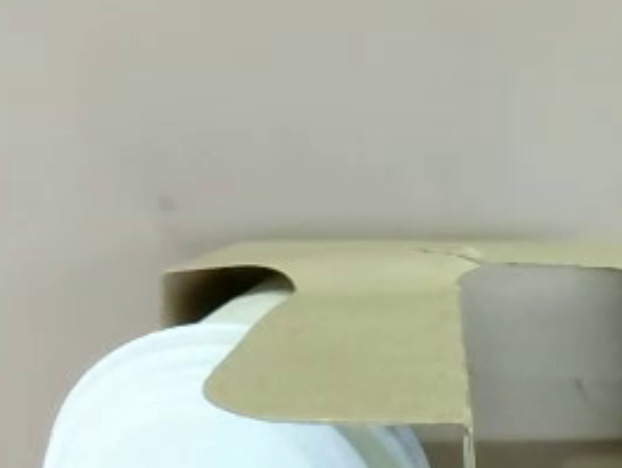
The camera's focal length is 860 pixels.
[request] What's the camera depth reading for the carrier seen at 590,388?
[reply] 445 millimetres
[request] How much distance separates the camera from the point at 138,277?
[reply] 450 millimetres
[request] How far back from the lens is the point at 365,171?
[reply] 450 millimetres
[request] camera to the point at 512,433 distance pls
[reply] 446 millimetres
[request] How far off is the point at 46,296 from whoever took this picture?
[reply] 450 millimetres
[request] Between the carrier seen at 590,388 and the point at 46,296, how far is it?
[reply] 300 millimetres
[request] Determine the distance from the point at 5,426 to the point at 530,369.
[reply] 291 millimetres
[request] Please determine how far apart the point at 512,433 and the point at 575,5 are.
[reply] 239 millimetres
